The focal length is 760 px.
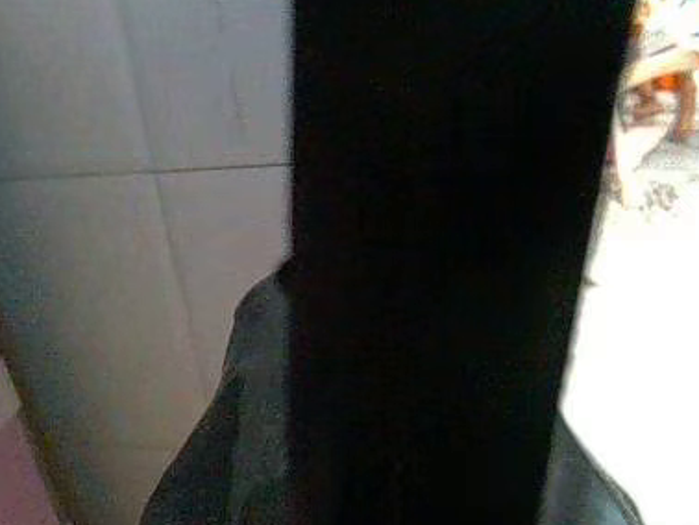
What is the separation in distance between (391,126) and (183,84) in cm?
44.8

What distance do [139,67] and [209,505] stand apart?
0.453 meters

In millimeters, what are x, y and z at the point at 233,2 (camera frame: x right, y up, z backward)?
(-68, 153, -447)

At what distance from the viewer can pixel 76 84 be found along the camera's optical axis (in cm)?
48.5

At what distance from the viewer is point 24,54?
0.480m

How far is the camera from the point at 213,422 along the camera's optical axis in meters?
0.069

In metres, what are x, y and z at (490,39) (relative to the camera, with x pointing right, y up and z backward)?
(0.009, 0.015, -0.051)

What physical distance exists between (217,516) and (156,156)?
18.34 inches

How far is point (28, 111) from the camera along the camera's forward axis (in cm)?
49.9

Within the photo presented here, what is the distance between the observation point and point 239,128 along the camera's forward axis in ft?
1.587

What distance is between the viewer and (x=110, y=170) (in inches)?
20.12

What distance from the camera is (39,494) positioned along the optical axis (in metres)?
0.490

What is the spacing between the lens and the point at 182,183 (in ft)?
1.667

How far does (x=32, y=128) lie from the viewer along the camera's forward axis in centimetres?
50.4

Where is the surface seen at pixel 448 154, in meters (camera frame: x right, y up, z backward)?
(0.007, 0.007, -0.053)
